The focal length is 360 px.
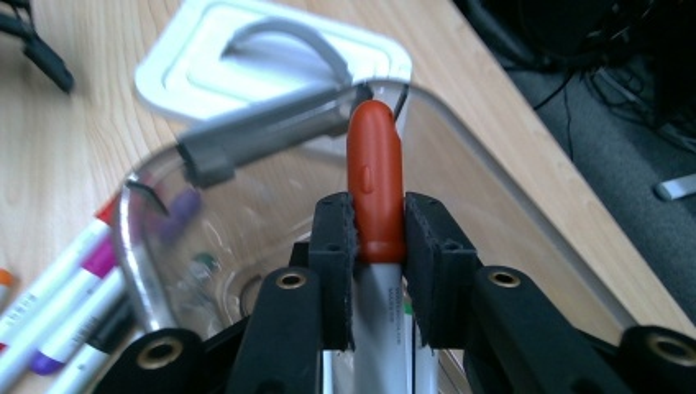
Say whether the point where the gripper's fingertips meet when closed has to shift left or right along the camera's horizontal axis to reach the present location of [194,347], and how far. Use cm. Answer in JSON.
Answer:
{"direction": "left", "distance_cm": 3.3}

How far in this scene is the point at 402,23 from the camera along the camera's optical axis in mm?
424

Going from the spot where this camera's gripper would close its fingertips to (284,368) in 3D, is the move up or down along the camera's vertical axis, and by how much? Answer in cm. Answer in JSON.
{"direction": "down", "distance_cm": 1.7}

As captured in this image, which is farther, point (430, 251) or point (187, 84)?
point (187, 84)

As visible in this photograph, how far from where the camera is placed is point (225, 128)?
156mm

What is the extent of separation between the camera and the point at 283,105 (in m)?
0.170

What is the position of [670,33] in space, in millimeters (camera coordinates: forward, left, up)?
(1501, -1364, 690)

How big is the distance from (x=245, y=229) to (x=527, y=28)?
1563mm

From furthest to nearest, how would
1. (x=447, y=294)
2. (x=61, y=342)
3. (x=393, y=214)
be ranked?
(x=61, y=342)
(x=393, y=214)
(x=447, y=294)

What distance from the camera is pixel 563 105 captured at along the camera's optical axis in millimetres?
1481

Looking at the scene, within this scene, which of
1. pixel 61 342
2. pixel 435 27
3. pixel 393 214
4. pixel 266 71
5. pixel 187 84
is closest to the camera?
pixel 393 214

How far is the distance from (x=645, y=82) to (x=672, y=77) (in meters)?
0.242

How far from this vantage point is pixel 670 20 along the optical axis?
1487 millimetres

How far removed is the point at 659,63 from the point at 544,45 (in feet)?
1.739

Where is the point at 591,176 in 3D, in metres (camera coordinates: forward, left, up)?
(1.324, -0.913, 0.077)

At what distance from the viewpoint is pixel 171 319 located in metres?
0.118

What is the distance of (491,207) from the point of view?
0.622ft

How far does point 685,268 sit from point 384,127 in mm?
1590

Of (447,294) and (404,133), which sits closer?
(447,294)

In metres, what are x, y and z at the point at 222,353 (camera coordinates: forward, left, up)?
(0.064, 0.022, -0.028)

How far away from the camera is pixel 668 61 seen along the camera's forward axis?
1.462 m

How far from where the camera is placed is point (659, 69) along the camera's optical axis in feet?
4.890

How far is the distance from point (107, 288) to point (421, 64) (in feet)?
1.166

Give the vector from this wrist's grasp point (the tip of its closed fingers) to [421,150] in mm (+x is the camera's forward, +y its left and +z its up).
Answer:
(99, -35, 34)

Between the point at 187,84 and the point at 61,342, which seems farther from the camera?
the point at 187,84

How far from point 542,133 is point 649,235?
1223 mm

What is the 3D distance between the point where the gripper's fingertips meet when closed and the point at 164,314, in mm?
77
